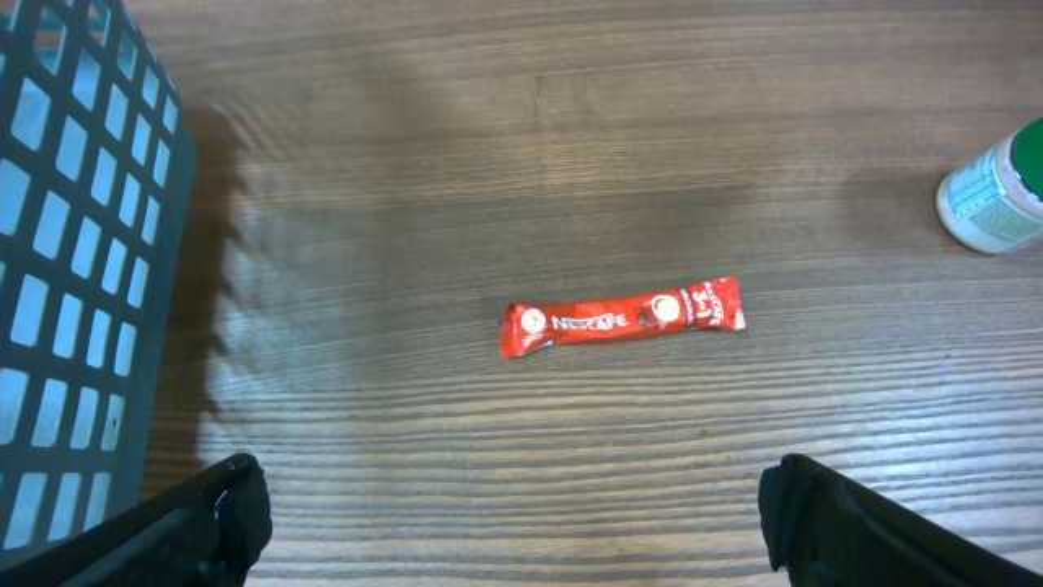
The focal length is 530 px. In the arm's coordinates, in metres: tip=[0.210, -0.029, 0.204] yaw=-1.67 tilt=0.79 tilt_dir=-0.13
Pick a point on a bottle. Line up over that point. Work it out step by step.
Bottle: at (990, 204)
Going straight down, the gripper lands at: (507, 479)
Gap right in the image ≈ 0.300 m
Gap up in the image ≈ 0.167 m
Image right, in the arm's axes = (cos(yaw), sin(yaw)) = (cos(-1.67), sin(-1.67)) = (-0.099, -0.995)
Image up, in the arm's axes = (-sin(yaw), cos(yaw)) = (0.995, -0.099)
Move = gap right × image right + gap up × image up = 0.300 × (-0.099, -0.995) + 0.167 × (0.995, -0.099) = (0.136, -0.315) m
Target = tip + move = (0.210, -0.029) + (0.136, -0.315) = (0.346, -0.344) m
Length of the move = √(0.136² + (-0.315)²) = 0.343 m
Lined up already (within 0.02 m)? 0.343 ≥ 0.02, so no
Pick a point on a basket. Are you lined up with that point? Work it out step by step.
Basket: at (95, 139)
Going straight down, the gripper lands at: (507, 479)
Gap right in the image ≈ -0.193 m
Gap up in the image ≈ 0.146 m
Image right, in the arm's axes = (cos(yaw), sin(yaw)) = (cos(-1.67), sin(-1.67)) = (-0.099, -0.995)
Image up, in the arm's axes = (-sin(yaw), cos(yaw)) = (0.995, -0.099)
Move = gap right × image right + gap up × image up = -0.193 × (-0.099, -0.995) + 0.146 × (0.995, -0.099) = (0.164, 0.178) m
Target = tip + move = (0.210, -0.029) + (0.164, 0.178) = (0.374, 0.149) m
Length of the move = √(0.164² + 0.178²) = 0.242 m
Lined up (within 0.02 m)? 0.242 ≥ 0.02, so no
